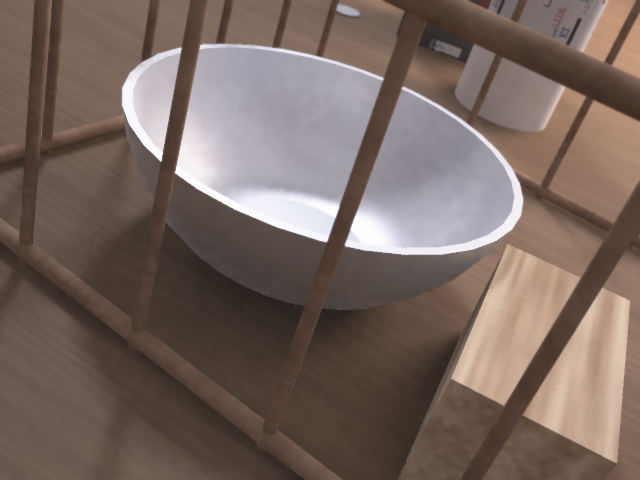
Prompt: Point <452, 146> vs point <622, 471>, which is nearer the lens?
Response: Point <622, 471>

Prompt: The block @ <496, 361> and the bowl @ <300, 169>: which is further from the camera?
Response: The bowl

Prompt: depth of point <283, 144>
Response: 0.294 meters

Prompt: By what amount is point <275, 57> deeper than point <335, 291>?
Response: 0.086 meters

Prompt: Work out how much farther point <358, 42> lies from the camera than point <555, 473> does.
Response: 0.314 meters

